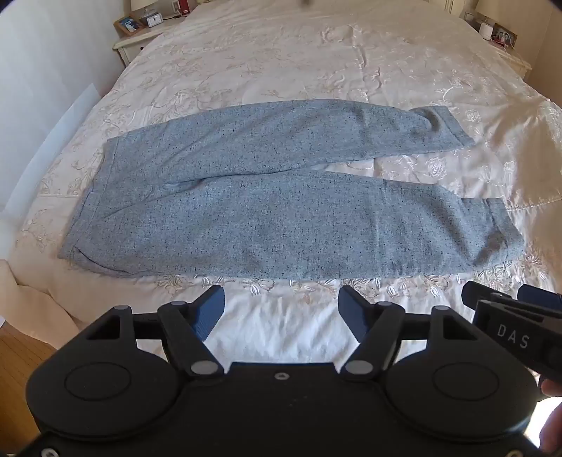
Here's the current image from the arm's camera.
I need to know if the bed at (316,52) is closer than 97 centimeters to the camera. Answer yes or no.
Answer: Yes
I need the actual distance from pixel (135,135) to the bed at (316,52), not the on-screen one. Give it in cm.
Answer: 59.7
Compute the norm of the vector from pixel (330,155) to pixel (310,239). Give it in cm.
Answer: 17.9
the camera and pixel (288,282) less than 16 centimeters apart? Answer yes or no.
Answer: No
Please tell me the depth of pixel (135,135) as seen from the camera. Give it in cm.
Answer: 54.0
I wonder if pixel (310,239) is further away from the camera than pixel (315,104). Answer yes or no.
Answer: No
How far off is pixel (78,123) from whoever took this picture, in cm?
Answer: 114.3
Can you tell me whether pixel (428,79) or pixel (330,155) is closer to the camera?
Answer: pixel (330,155)
